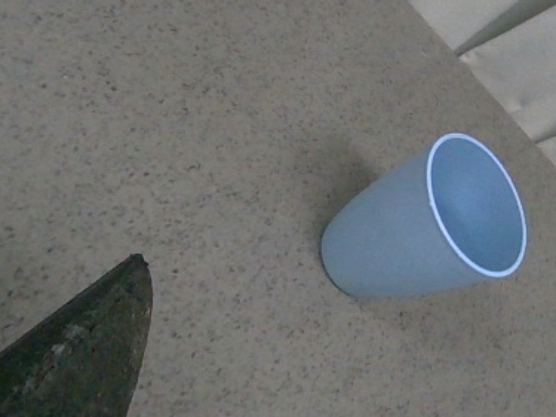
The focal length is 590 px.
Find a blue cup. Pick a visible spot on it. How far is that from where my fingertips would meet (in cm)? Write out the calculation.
Where the fingertips would meet: at (399, 279), depth: about 10.2 cm
Blue cup: at (436, 226), depth: about 28.3 cm
Forward = object depth - fingertip depth = 28.3 - 10.2 = 18.1 cm
Right of the fingertips: about 3.6 cm
Down from the fingertips: about 0.7 cm
Straight-line distance = sqrt(forward^2 + right^2 + down^2) = sqrt(18.1^2 + 3.6^2 + 0.7^2) = 18.5 cm
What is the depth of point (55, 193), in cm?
27.3
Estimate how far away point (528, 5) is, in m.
0.524
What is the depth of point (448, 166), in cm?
34.1
